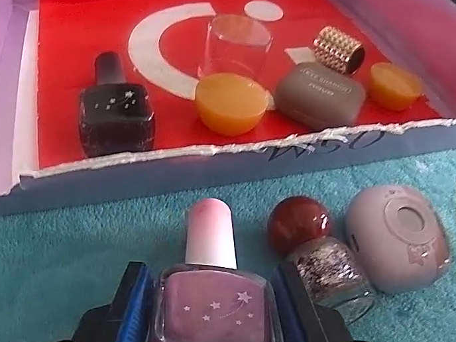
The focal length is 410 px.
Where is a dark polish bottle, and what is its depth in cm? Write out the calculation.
Location: (117, 107)
Endpoints: (80, 107), (147, 99)
Size in pixels = sqrt((147 - 80)^2 + (107 - 99)^2) = 67 px
True size: about 3.1 cm
Depth = focal length * true size / size in pixels = 410 * 3.1 / 67 = 19.0 cm
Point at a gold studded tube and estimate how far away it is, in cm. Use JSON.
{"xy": [339, 48], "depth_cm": 25.1}
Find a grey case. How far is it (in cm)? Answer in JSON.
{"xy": [319, 97], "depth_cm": 21.3}
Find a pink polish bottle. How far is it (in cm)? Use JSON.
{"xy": [213, 331], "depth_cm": 10.2}
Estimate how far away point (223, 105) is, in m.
0.197
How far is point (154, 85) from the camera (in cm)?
23.2
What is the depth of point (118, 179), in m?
0.149
